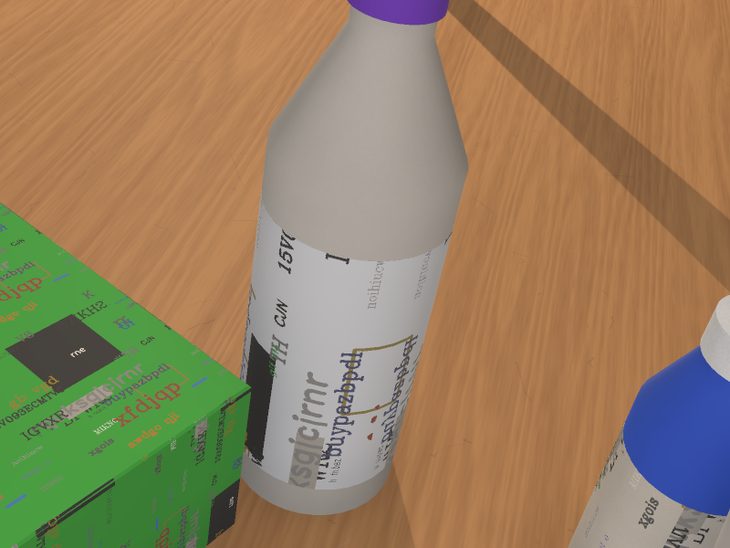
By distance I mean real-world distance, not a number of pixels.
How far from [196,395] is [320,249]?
6.3cm

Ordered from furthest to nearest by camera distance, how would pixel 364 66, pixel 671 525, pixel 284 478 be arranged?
pixel 284 478 → pixel 671 525 → pixel 364 66

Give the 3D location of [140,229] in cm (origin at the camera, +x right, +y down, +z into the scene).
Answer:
(-11.2, -2.2, 51.0)

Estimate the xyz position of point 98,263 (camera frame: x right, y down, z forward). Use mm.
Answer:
(-127, -5, 485)

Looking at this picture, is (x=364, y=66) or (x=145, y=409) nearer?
(x=364, y=66)

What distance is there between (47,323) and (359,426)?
0.11 m

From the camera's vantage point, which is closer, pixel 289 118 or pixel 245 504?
pixel 289 118

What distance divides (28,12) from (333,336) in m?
0.45

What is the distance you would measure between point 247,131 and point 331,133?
0.31 meters

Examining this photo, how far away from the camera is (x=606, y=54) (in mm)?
770

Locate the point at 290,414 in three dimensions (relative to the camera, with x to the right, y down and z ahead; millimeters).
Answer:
(-26, 49, 358)

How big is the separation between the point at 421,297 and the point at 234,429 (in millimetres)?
76

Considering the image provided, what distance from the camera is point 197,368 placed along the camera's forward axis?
0.34 metres

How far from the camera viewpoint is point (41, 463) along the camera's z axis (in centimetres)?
29.6

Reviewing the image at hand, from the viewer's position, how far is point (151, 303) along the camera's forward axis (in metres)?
0.47

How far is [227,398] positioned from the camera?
32.8cm

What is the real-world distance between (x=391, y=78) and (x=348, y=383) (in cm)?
10.8

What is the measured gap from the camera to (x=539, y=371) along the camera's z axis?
0.47 metres

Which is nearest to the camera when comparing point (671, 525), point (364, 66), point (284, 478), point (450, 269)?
point (364, 66)

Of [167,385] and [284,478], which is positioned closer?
[167,385]

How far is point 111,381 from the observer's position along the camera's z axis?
326 mm

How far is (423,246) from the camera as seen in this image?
319mm

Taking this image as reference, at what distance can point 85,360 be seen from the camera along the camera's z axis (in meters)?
0.33
